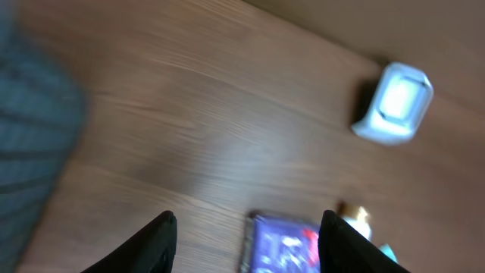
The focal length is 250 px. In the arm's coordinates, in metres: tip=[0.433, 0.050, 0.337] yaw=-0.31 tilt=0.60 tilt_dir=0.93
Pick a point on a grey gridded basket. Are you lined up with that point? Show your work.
Grey gridded basket: pixel (26, 135)
Where the gripper would land, going straight down: (199, 177)
Gap right in the image ~ -0.176 m
Gap up in the image ~ 0.048 m
Image right, in the arm's axes = (cos(yaw), sin(yaw)) = (cos(-0.31), sin(-0.31)) = (0.952, -0.305)
Image up, in the arm's axes = (-sin(yaw), cos(yaw)) = (0.305, 0.952)
Move = gap right * image right + gap up * image up = -0.176 * (0.952, -0.305) + 0.048 * (0.305, 0.952) = (-0.153, 0.099) m
New position = tip + move = (0.433, 0.050) + (-0.153, 0.099) = (0.280, 0.149) m
Length of the move = sqrt((-0.153)**2 + 0.099**2) = 0.182 m
Lined up (within 0.02 m)? 0.182 >= 0.02, so no
